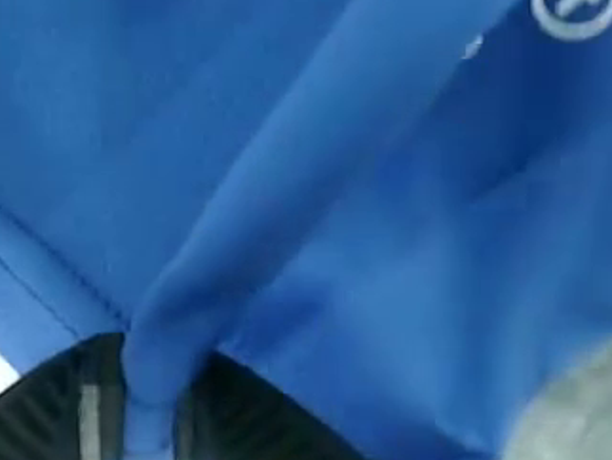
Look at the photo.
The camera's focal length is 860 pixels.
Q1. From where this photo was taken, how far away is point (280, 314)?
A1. 5.6 in

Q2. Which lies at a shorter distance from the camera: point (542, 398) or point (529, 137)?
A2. point (529, 137)

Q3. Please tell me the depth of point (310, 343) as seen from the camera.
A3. 5.7 in

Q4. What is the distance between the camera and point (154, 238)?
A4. 5.4 in

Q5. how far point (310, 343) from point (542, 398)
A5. 2.3 in

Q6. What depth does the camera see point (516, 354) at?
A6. 5.9 in

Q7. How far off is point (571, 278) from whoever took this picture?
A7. 5.8 in

